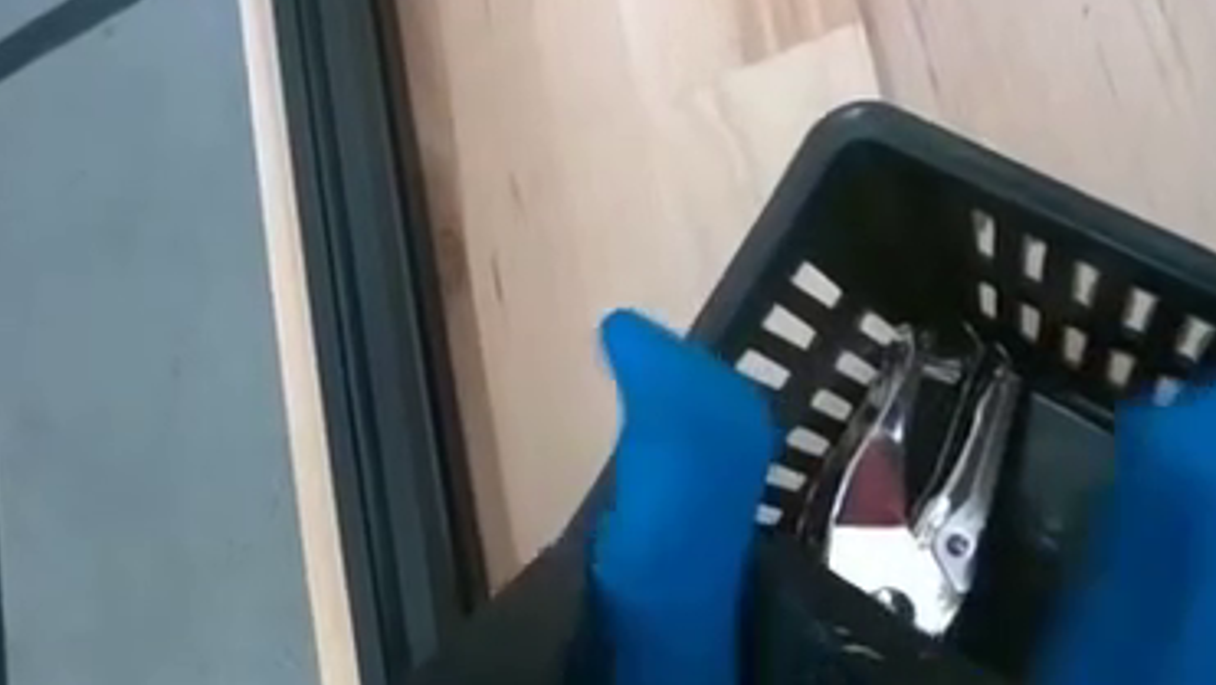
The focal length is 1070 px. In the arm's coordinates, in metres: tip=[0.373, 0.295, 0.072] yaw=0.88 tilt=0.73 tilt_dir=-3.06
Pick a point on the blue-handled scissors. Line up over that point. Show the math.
Blue-handled scissors: at (925, 575)
Going straight down, the gripper lands at: (669, 588)
Offset right in the image ≈ 0.009 m
Offset up in the image ≈ 0.001 m
Image right, in the arm's axes = (cos(yaw), sin(yaw)) = (cos(0.88), sin(0.88)) = (0.637, 0.771)
Image up, in the arm's axes = (-sin(yaw), cos(yaw)) = (-0.771, 0.637)
Move = offset right · image right + offset up · image up = 0.009 · (0.637, 0.771) + 0.001 · (-0.771, 0.637) = (0.005, 0.008) m
Goal = tip + move = (0.373, 0.295) + (0.005, 0.008) = (0.378, 0.303) m
Distance to move = √(0.005² + 0.008²) = 0.009 m
Lined up before moving (within 0.02 m)? 0.009 < 0.02, so yes
